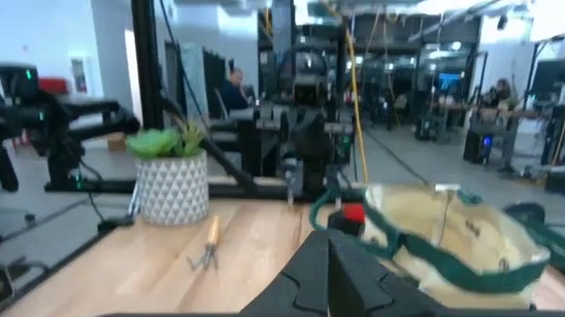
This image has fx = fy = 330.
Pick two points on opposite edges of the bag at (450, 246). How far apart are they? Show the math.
Actual size ≈ 14.8 cm
Opposite edges: (363, 209), (536, 282)
Size in the image = sqrt((536 - 363)^2 + (282 - 209)^2) = 188 px
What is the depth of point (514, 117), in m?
4.653
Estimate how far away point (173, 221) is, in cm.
61.4
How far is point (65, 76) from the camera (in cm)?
501.7
